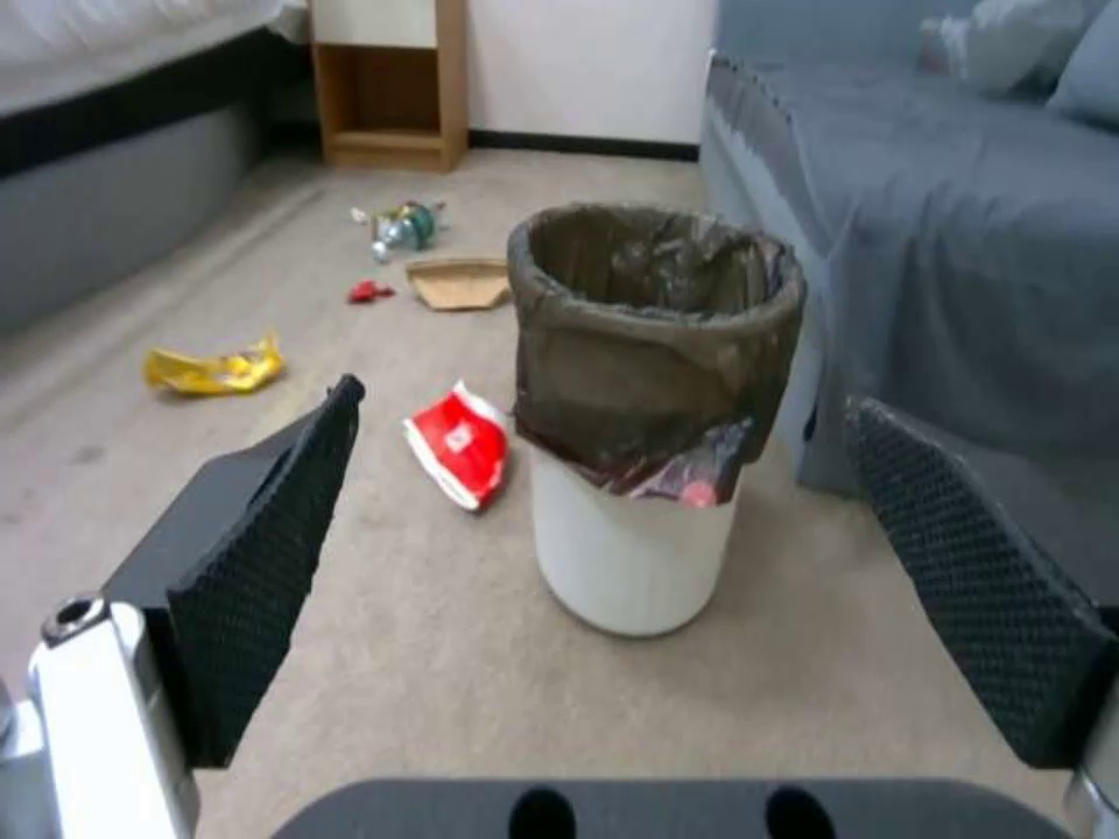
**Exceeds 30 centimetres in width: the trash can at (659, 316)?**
no

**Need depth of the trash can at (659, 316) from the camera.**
15.5 inches

